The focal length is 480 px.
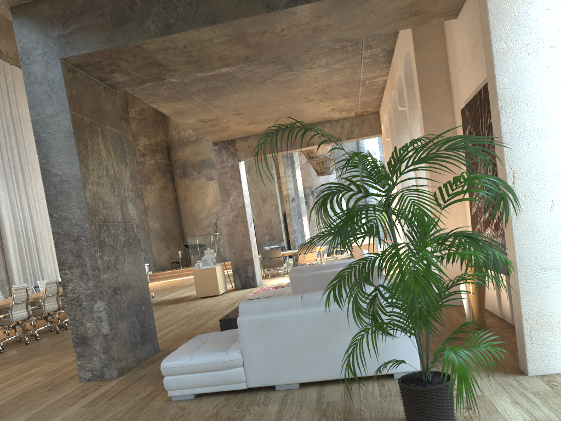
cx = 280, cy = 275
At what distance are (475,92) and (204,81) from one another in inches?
175

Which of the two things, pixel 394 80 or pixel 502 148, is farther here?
pixel 394 80

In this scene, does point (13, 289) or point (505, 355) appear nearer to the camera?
point (505, 355)

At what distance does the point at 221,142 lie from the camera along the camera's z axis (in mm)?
12370

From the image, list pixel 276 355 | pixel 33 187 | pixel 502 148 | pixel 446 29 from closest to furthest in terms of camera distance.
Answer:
pixel 502 148 → pixel 276 355 → pixel 446 29 → pixel 33 187

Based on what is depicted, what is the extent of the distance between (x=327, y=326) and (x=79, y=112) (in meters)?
3.47

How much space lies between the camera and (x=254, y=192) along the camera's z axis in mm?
19371

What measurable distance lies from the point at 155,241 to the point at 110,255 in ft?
74.8

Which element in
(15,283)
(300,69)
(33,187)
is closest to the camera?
(300,69)

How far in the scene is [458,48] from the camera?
534 cm

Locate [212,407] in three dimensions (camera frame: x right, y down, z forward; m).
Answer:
(-0.51, 1.00, 3.65)

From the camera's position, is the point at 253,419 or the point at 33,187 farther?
the point at 33,187

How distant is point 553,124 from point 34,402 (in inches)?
192

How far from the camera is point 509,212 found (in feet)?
10.6

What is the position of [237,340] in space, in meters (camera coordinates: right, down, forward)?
(-0.38, 0.56, 4.22)

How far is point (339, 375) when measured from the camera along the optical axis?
3721 millimetres

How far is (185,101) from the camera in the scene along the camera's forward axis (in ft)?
28.4

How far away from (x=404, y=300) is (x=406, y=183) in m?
7.32

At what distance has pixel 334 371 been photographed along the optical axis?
3.72 metres

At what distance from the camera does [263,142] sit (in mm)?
2678

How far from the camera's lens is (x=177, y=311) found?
1006 centimetres

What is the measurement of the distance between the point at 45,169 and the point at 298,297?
9.97ft

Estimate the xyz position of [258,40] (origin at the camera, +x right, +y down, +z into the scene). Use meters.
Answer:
(-0.23, -2.46, 5.04)
